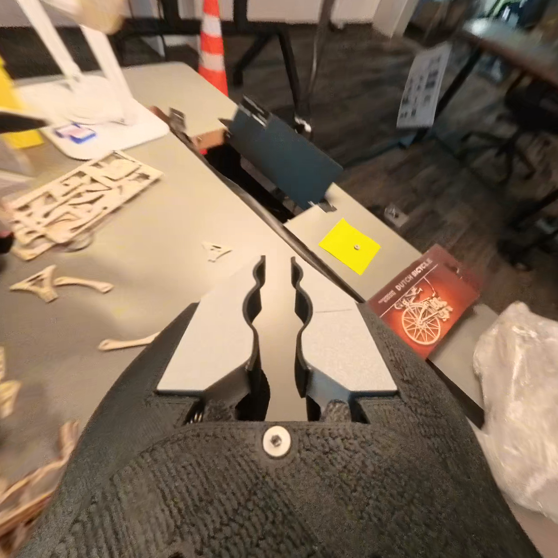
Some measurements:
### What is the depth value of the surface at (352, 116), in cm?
approximately 207.9 cm

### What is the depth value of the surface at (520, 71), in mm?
approximately 1337 mm

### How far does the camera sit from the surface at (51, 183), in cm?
approximately 32.4 cm

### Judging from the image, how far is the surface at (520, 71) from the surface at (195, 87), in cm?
approximately 192.3 cm

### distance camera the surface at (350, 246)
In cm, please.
approximately 37.3 cm

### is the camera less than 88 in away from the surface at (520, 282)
yep

